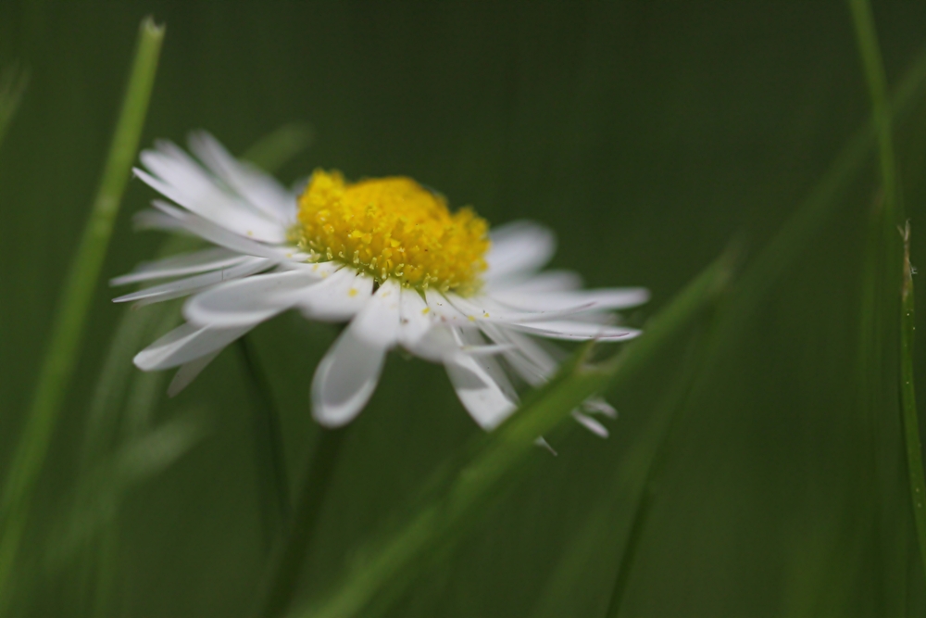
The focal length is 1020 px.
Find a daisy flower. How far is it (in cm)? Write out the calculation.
Position in the image: (364, 281)
Edge pixels: (138, 221), (638, 333)
Size in the image = √((638 − 138)² + (333 − 221)²) = 512 px
Physical size ≈ 2.0 cm
Depth = focal length × physical size ÷ size in the image = 1020 × 2.0 ÷ 512 = 4.0 cm
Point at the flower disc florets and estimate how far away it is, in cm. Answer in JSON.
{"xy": [393, 231], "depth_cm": 4.1}
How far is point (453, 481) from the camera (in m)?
0.03
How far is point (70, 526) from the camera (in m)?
0.04
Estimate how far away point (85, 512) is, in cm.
3.9
